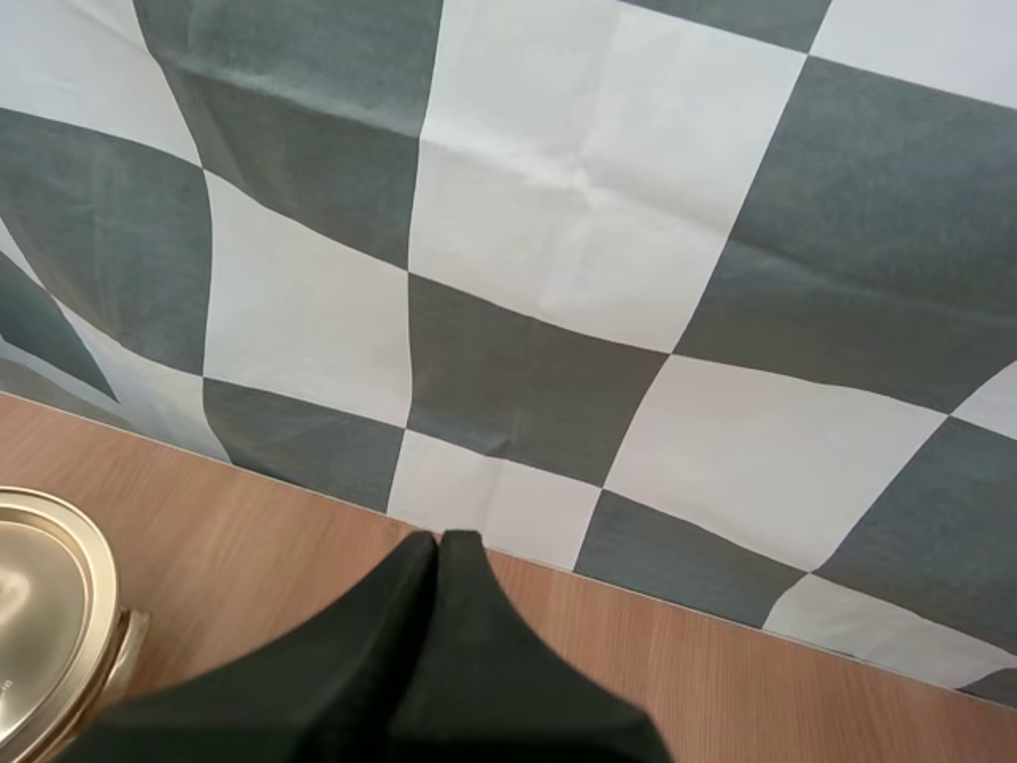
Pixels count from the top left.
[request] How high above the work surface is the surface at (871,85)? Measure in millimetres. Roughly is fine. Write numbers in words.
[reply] three hundred seventy-seven millimetres
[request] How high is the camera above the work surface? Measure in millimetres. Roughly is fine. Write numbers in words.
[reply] four hundred forty-seven millimetres
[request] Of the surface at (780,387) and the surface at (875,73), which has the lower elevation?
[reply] the surface at (780,387)
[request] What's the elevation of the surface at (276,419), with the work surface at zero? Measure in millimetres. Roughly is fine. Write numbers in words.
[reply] fifty-two millimetres
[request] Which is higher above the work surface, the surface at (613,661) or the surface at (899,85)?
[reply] the surface at (899,85)
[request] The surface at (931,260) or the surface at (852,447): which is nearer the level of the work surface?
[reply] the surface at (852,447)
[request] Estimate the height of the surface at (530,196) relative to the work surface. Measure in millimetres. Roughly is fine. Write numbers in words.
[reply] two hundred ninety millimetres
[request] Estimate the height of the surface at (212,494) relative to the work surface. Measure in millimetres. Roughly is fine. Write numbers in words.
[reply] zero millimetres
